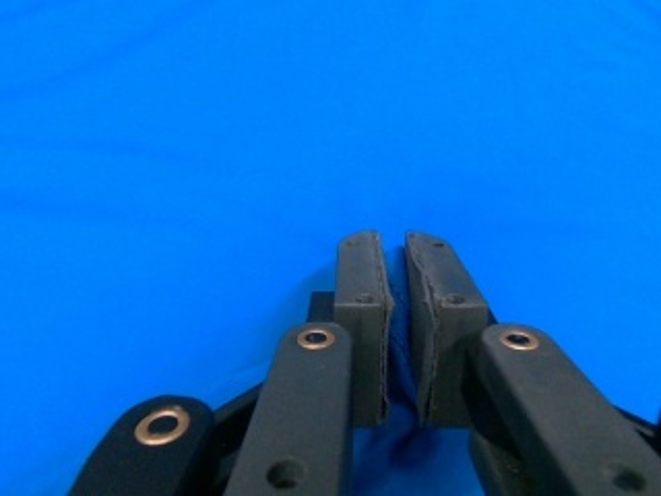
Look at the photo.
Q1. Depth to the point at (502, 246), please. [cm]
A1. approx. 11.3 centimetres

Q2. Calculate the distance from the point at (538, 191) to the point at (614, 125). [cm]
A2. approx. 4.9 centimetres

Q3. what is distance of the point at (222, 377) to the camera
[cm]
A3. approx. 9.1 centimetres

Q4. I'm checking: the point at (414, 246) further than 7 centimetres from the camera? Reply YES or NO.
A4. YES

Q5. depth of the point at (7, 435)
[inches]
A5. approx. 3.3 inches

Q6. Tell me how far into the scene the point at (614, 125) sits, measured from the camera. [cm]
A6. approx. 14.8 centimetres

